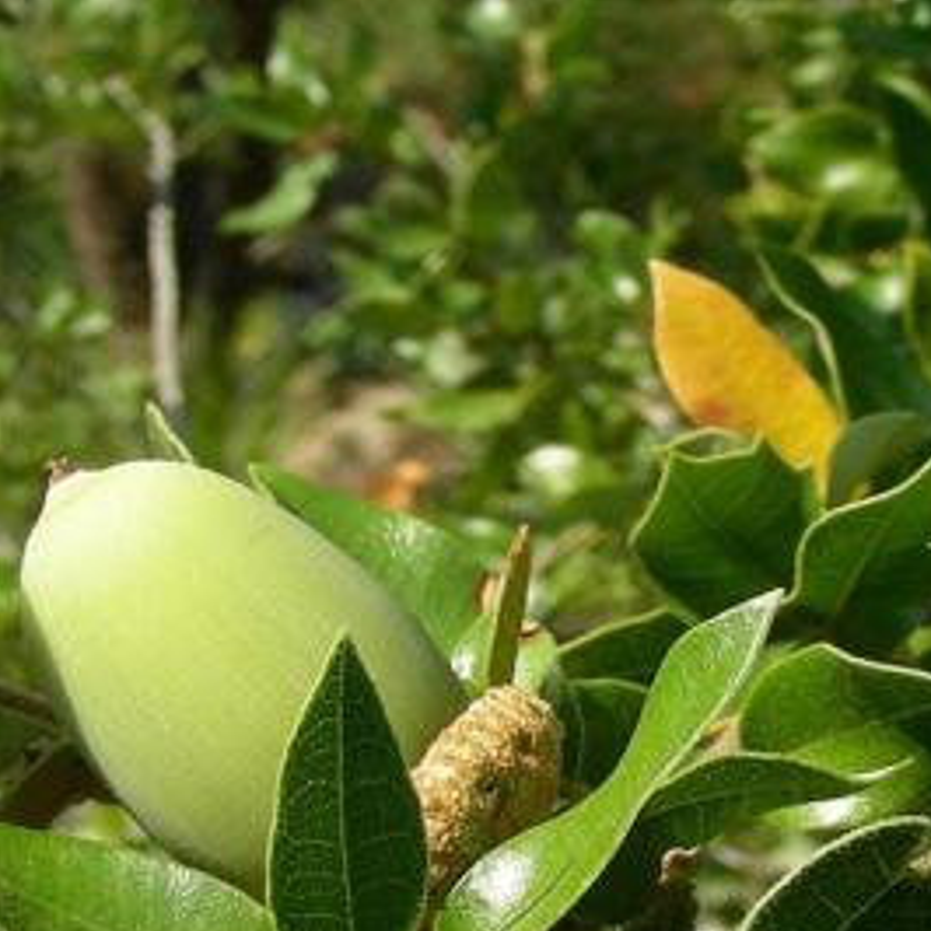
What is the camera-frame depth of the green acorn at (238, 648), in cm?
19.7
